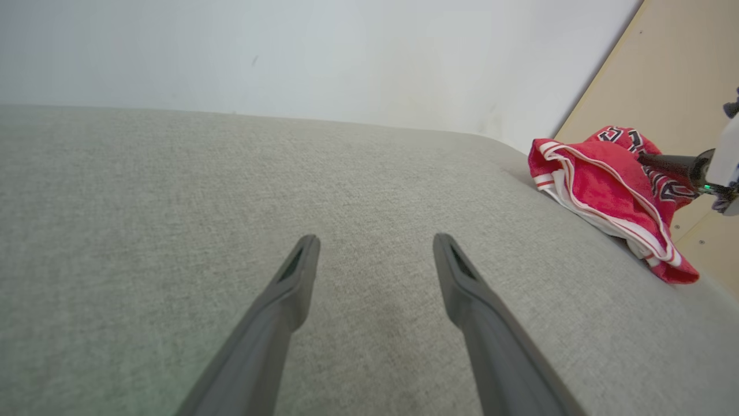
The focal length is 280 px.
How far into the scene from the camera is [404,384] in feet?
0.320

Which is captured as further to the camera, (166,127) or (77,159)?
(166,127)

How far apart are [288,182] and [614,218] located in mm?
305

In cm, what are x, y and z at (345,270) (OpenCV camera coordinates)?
(-0.9, 3.3, 13.0)

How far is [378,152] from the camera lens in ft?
0.859

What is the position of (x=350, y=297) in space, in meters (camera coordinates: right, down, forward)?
(-0.007, 0.041, 0.119)

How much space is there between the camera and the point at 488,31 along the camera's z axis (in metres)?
0.680

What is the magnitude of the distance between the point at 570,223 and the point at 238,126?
303mm

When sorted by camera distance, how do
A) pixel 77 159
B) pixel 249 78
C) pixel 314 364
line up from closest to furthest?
pixel 314 364 → pixel 77 159 → pixel 249 78

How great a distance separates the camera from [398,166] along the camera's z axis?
243mm

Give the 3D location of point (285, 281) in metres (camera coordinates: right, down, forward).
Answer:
(-0.023, 0.023, 0.080)

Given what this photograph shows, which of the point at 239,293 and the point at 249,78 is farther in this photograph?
the point at 249,78

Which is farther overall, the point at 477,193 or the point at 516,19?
the point at 516,19

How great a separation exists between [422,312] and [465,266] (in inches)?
1.89

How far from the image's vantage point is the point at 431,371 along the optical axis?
0.341 feet

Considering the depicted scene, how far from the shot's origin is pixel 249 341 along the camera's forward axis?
0.062 meters

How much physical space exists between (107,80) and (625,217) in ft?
2.169

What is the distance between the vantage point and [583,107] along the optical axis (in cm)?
110.1

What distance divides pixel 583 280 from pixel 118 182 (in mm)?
279

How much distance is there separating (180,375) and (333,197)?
0.365ft

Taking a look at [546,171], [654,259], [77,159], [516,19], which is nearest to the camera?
[77,159]

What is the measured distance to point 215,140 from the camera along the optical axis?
0.646ft

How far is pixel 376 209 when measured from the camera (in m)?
0.176
